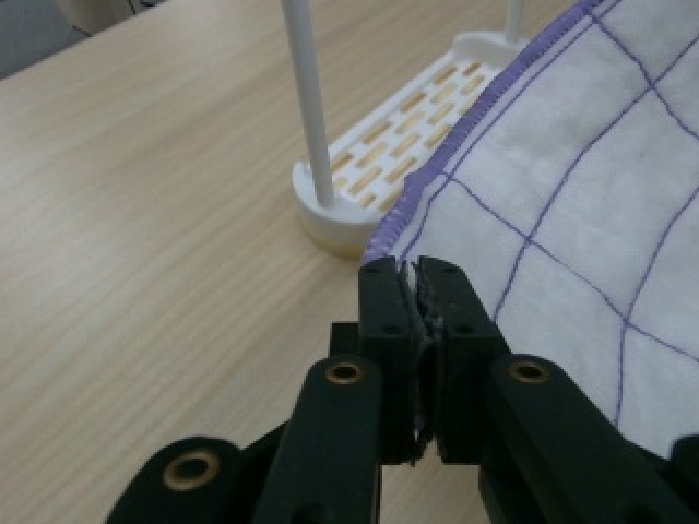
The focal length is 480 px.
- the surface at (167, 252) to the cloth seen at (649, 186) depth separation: 0.048 meters
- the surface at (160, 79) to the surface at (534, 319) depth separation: 0.174 meters
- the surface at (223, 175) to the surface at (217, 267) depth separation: 0.038 meters
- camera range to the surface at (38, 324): 0.208 meters
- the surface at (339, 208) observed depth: 0.198 meters
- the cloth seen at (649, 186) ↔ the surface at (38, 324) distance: 0.259 meters
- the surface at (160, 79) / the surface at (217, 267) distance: 0.175 meters
